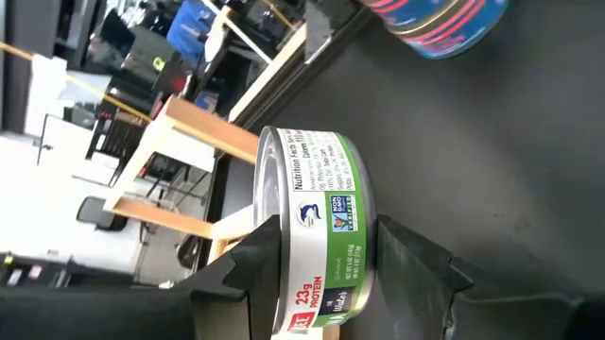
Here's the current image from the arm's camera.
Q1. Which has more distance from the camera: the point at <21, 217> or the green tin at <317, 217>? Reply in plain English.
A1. Between the point at <21, 217> and the green tin at <317, 217>, the one that lies farther from the camera is the point at <21, 217>.

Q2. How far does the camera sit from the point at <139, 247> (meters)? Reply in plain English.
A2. The point at <139, 247> lies at roughly 4.04 m from the camera.

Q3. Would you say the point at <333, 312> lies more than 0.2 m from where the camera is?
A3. no

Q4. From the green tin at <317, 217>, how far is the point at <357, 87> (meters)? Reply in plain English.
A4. The real-world distance between the green tin at <317, 217> and the point at <357, 87> is approximately 0.27 m.

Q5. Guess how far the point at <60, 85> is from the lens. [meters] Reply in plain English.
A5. Looking through the camera, the point at <60, 85> is about 3.11 m away.

